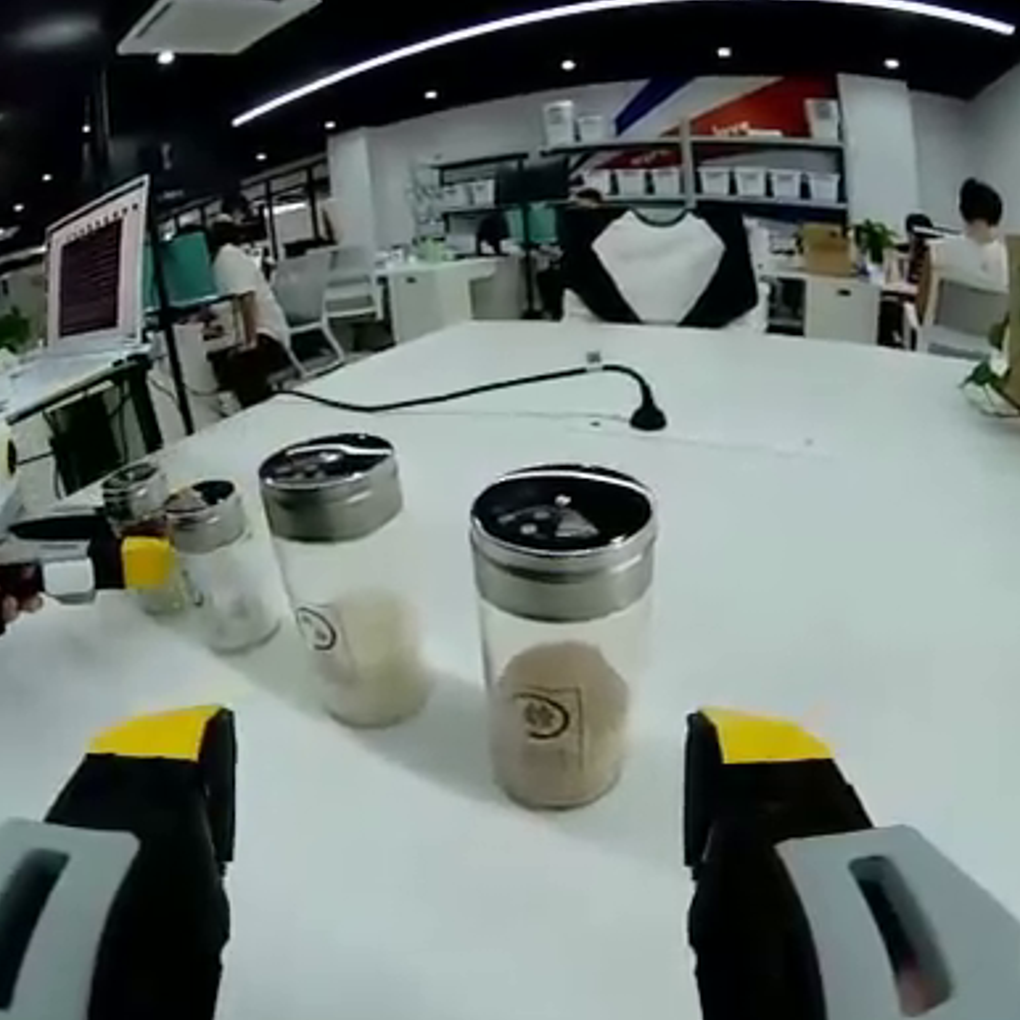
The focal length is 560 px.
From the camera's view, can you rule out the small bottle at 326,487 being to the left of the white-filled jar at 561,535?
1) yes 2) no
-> 2
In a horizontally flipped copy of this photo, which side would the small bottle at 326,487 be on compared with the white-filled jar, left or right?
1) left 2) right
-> 2
